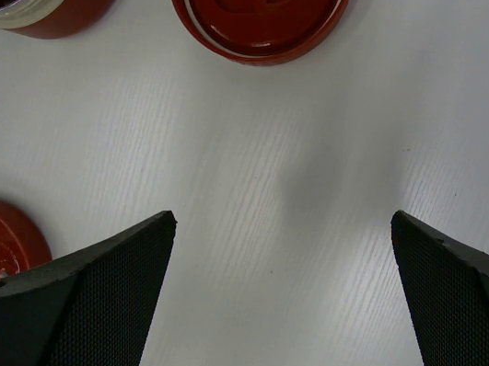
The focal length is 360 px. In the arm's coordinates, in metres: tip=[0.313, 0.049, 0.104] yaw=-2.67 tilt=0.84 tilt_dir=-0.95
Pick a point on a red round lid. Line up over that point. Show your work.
Red round lid: pixel (22, 249)
Spot straight below the gripper: (304, 194)
Offset right in the image ≈ -0.206 m
Offset up in the image ≈ -0.044 m
Image right, in the arm's axes = (cos(yaw), sin(yaw)) = (cos(-2.67), sin(-2.67)) = (-0.891, -0.454)
Image up, in the arm's axes = (-sin(yaw), cos(yaw)) = (0.454, -0.891)
Move = offset right · image right + offset up · image up = -0.206 · (-0.891, -0.454) + (-0.044) · (0.454, -0.891) = (0.164, 0.133) m
Goal = tip + move = (0.313, 0.049) + (0.164, 0.133) = (0.477, 0.182) m
Length of the move = √(0.164² + 0.133²) = 0.211 m
Lined up to begin with (within 0.02 m)? 0.211 ≥ 0.02, so no
